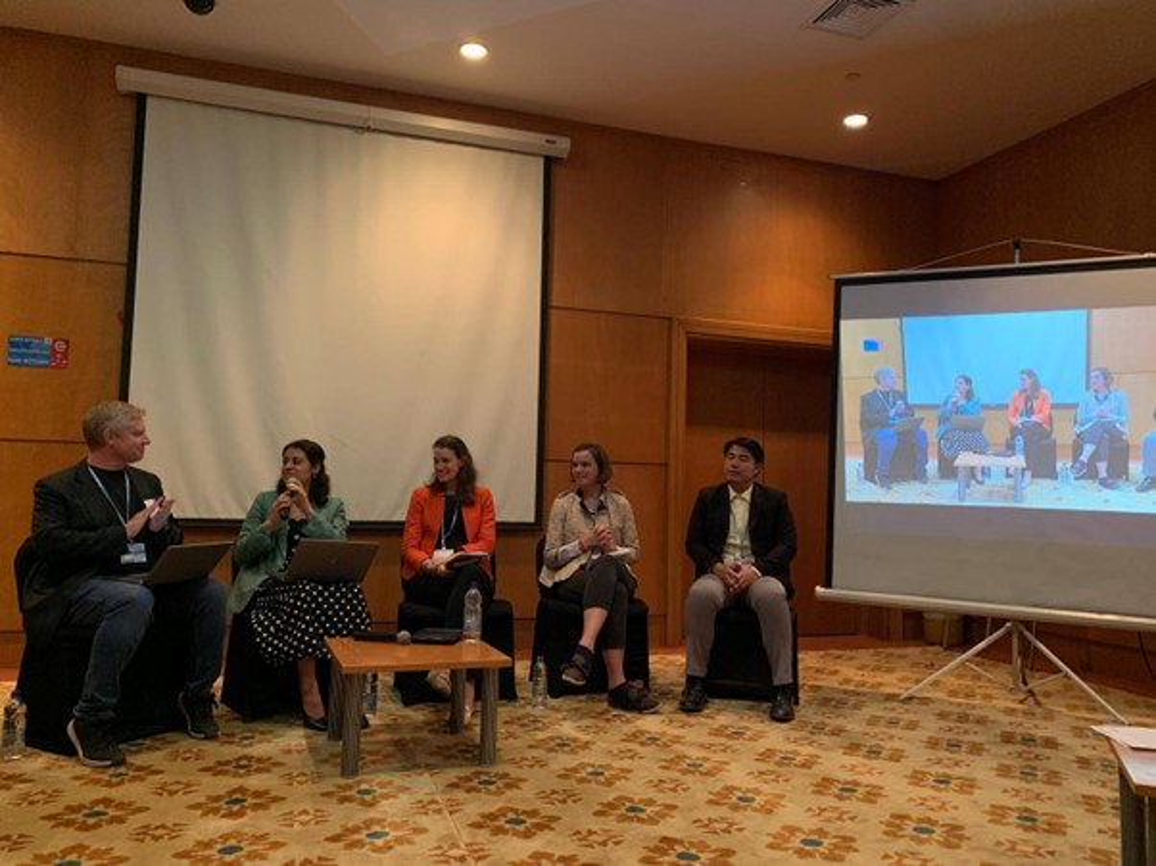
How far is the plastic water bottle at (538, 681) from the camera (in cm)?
364.8
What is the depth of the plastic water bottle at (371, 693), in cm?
346.1
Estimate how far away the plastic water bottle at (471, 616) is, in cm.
330.3
